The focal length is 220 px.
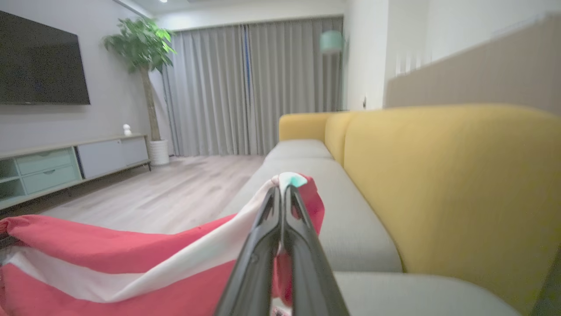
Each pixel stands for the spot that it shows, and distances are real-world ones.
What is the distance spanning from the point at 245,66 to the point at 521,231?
3639 millimetres

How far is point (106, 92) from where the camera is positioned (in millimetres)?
2545

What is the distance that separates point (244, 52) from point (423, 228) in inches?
141.73

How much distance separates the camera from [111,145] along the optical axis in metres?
2.234

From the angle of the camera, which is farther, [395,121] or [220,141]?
[220,141]

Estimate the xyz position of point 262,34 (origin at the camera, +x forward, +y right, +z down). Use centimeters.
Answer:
(323.5, -28.2, -213.7)

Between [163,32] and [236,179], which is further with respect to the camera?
[163,32]

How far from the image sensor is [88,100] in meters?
2.236

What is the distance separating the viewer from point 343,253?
21.22 inches

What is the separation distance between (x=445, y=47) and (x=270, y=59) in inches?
102.08

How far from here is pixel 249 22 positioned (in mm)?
3132

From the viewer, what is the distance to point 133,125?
296.2cm

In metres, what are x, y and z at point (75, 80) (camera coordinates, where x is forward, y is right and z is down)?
(2.094, -2.077, -0.960)

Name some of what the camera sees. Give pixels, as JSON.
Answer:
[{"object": "garment", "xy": [131, 263]}]

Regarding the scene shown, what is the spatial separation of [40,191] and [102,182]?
0.822 m

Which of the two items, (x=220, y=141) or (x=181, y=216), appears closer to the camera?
(x=181, y=216)

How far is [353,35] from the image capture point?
2.499 meters

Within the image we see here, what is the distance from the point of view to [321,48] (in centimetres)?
280.2
